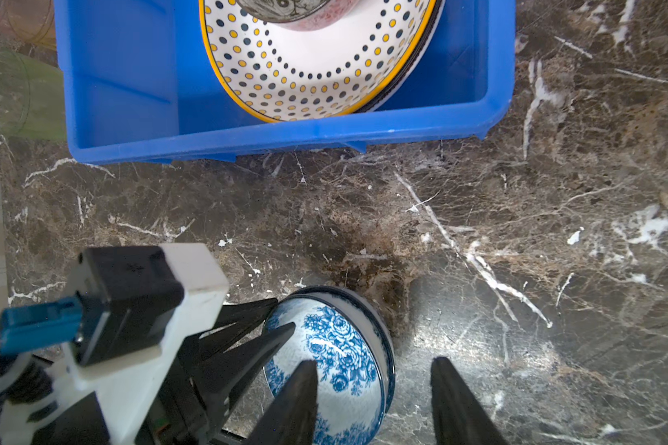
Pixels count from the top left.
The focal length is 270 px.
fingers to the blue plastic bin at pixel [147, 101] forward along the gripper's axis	0.26 m
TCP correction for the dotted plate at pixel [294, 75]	0.07 m to the left, then 0.08 m up
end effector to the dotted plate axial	0.21 m
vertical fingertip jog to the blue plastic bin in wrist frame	0.06 m up
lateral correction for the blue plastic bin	Left
